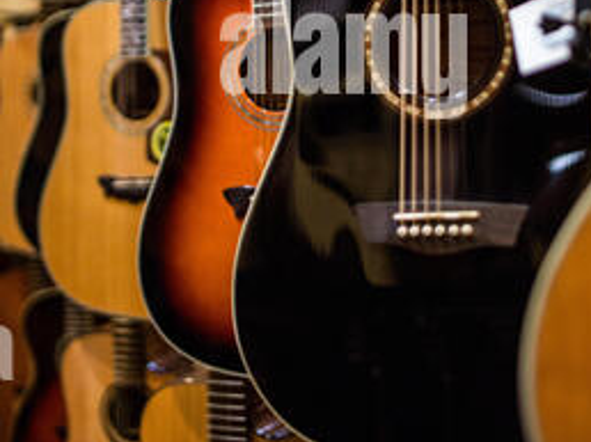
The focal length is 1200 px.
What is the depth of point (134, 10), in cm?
129.4
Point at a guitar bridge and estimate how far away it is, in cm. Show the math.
Location: (443, 225)
Edges: (360, 225), (521, 225)
Span in the image = 521 - 360 = 161 px
Actual span ≈ 13.5 cm
Distance from the camera = focal length · actual span / span in the image = 1200 · 13.5 / 161 = 100.6 cm
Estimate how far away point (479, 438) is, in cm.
98.0
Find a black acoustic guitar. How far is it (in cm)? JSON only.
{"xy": [413, 166], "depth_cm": 102.8}
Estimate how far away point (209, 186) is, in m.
1.167
